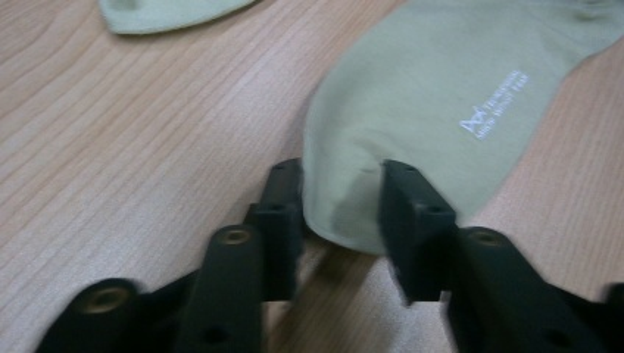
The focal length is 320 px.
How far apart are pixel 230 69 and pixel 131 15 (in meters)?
0.045

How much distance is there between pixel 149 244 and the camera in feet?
0.340

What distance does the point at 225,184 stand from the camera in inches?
4.44

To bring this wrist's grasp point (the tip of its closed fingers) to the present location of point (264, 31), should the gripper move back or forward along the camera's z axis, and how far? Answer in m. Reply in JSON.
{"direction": "forward", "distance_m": 0.023}

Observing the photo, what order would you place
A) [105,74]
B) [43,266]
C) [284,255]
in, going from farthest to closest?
[105,74], [43,266], [284,255]

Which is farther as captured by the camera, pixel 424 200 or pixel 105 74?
pixel 105 74

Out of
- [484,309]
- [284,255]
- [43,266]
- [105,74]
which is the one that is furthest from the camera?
[105,74]

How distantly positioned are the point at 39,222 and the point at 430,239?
0.392ft

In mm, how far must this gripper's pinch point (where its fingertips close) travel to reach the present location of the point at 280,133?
33

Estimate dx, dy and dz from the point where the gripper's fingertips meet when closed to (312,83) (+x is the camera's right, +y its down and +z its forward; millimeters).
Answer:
(-9, -46, 16)

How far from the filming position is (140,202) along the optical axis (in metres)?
0.108

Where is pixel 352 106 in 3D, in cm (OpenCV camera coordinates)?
(1.4, -2.4, 11.0)

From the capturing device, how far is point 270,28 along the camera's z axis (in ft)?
0.450

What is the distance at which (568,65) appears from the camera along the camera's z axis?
0.468 feet

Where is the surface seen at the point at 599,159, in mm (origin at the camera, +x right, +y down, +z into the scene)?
(118, -7, 130)

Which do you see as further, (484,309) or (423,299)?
(423,299)

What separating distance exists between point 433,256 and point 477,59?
4.03 inches

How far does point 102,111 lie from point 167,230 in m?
0.053

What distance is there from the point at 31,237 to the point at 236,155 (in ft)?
0.228

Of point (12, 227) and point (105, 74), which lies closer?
point (12, 227)

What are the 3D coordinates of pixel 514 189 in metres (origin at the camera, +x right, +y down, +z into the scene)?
(0.078, 0.005, 0.122)

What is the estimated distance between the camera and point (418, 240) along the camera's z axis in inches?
2.81

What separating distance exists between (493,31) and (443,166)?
7.7cm

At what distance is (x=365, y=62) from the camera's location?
0.117 meters

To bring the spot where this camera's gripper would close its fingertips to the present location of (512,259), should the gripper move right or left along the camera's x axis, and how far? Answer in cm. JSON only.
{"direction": "right", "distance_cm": 2.9}

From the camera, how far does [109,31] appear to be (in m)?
0.130

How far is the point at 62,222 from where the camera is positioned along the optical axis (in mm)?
104
